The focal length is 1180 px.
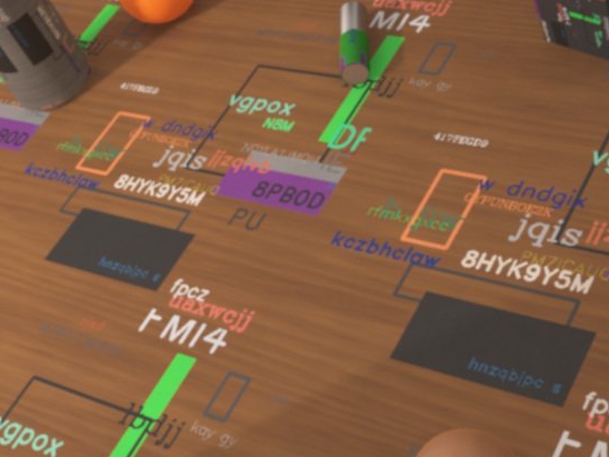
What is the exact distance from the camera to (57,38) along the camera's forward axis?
919 mm

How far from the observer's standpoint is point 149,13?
94.4 cm

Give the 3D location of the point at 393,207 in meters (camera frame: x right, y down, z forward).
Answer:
(0.057, -0.013, 0.747)

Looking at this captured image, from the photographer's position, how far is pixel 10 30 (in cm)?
89.0

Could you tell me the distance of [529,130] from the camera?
2.452 feet

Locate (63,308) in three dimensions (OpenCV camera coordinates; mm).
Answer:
(-161, 54, 797)

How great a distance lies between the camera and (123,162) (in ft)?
2.870

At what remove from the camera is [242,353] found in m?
0.715

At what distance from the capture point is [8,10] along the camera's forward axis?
880 mm

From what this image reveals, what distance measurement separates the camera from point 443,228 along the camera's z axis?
0.721m

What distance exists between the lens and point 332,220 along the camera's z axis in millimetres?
759
